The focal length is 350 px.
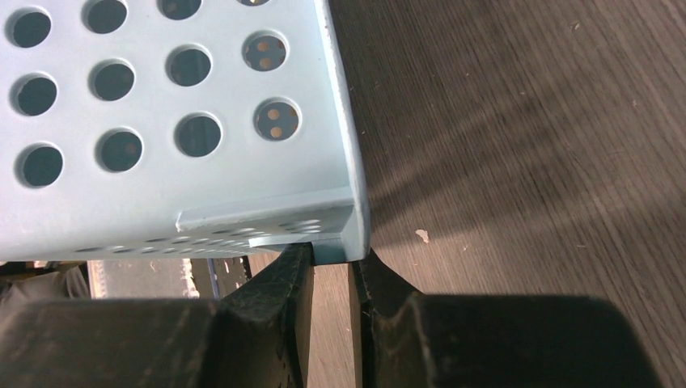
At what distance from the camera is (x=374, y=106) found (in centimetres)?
23.9

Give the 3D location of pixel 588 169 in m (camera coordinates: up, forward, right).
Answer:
(0.013, 0.159, 0.115)

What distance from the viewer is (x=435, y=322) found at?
3.5 cm

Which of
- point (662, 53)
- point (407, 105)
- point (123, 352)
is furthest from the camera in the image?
point (407, 105)

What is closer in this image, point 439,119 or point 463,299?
point 463,299

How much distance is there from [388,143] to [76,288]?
108.0 centimetres

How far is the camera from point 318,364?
11.05 inches

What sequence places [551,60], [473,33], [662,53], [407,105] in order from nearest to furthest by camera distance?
[662,53] < [551,60] < [473,33] < [407,105]

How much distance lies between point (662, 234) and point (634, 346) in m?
0.154

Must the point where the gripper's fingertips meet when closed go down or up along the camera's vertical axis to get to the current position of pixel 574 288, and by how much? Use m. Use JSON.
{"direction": "down", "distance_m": 0.025}

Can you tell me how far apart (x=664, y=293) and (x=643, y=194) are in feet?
0.136

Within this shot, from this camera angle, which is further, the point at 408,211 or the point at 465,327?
the point at 408,211

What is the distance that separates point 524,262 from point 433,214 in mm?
56

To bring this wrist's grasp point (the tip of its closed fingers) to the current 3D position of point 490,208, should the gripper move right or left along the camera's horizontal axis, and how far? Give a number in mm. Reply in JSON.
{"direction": "right", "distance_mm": 85}

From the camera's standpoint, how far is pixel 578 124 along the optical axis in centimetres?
16.2

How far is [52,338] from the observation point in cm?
3.2

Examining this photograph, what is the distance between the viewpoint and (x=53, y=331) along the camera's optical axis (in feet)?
0.106

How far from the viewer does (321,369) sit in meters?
0.278

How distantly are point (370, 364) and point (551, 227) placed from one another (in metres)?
0.142

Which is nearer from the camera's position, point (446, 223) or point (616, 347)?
point (616, 347)

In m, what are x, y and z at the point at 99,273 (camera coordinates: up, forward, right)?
(-0.149, 0.682, -0.472)

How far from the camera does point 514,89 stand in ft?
0.590

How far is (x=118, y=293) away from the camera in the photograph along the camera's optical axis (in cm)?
60.3

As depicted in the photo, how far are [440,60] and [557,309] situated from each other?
20.0 centimetres

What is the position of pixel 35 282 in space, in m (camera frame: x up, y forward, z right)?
(-0.228, 0.935, -0.819)

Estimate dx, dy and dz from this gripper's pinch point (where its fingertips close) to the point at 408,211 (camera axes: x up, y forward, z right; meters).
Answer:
(0.010, 0.074, 0.048)

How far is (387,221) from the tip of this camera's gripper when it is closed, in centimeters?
9.2
